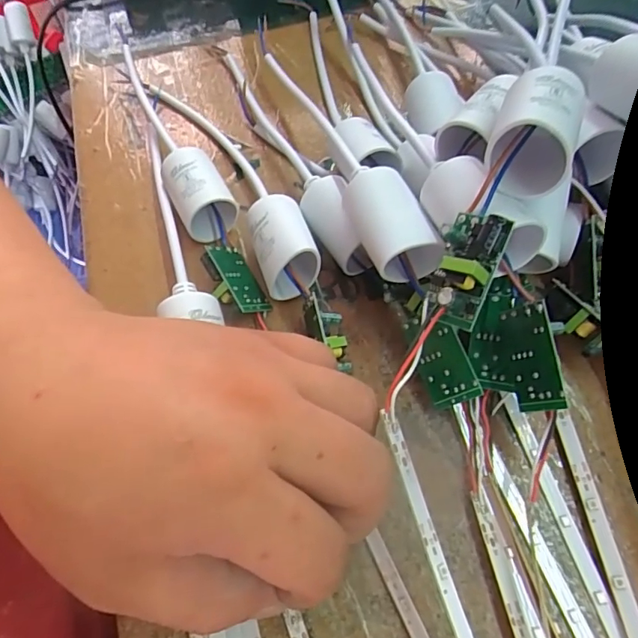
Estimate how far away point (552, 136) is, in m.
0.153
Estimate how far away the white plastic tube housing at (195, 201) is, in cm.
24.8
